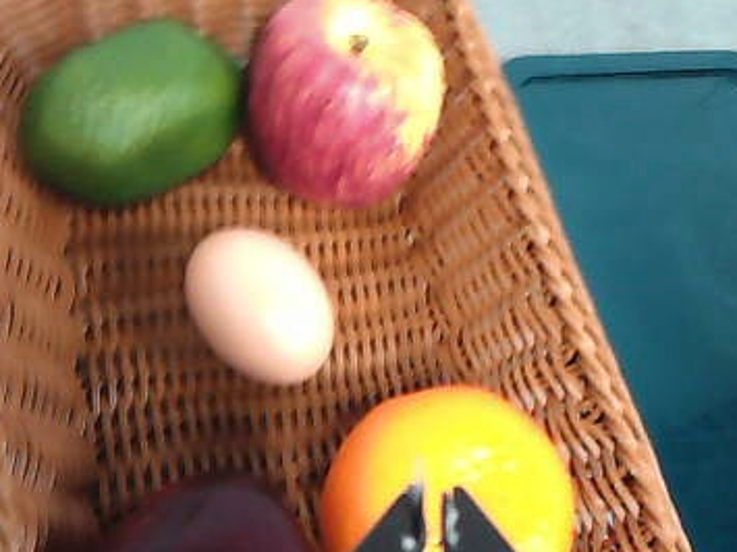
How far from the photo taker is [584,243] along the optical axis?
41.2 centimetres

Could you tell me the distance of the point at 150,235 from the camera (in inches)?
14.02

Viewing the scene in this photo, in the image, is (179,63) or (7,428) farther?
(179,63)

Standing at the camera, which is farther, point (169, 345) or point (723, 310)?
point (723, 310)

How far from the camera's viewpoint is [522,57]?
0.456m

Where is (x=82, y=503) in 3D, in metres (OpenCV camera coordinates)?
(-0.087, 0.070, 0.296)

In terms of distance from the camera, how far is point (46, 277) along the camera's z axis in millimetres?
322

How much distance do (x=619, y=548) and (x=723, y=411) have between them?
11.8 cm

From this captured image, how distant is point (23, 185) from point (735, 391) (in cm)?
29.0

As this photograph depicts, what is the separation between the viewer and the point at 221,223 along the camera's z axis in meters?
0.367

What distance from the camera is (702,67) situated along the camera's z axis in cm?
47.9

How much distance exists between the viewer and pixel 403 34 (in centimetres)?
34.3

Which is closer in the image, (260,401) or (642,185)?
(260,401)

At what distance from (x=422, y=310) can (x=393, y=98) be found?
0.280 feet

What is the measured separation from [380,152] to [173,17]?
0.345 feet

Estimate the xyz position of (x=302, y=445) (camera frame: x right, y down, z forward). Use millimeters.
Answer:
(-23, 59, 329)

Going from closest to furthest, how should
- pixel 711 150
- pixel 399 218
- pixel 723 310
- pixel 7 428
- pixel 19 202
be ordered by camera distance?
pixel 7 428 < pixel 19 202 < pixel 399 218 < pixel 723 310 < pixel 711 150

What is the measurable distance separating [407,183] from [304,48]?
83 millimetres

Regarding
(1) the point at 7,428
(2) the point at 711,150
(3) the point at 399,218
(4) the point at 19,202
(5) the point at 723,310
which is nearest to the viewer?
(1) the point at 7,428

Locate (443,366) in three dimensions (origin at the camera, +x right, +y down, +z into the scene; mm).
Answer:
(28, 34, 355)

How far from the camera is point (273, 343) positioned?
0.303 metres

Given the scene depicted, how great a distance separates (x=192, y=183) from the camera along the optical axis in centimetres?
37.2

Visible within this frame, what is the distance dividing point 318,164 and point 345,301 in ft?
0.181
